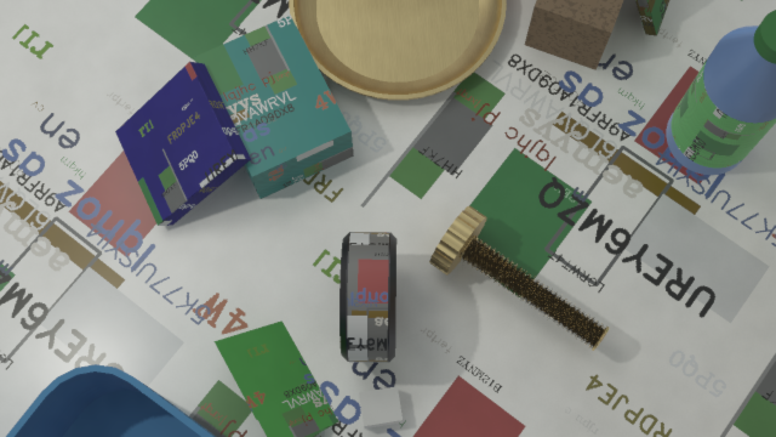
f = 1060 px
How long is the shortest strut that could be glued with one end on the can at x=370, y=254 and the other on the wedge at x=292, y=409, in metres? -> 0.03
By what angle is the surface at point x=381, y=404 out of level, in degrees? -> 0
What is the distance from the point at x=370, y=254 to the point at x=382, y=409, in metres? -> 0.11
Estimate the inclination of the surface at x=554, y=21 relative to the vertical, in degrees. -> 0
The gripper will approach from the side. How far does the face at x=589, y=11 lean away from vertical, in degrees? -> 90
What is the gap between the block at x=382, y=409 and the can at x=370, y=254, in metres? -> 0.02
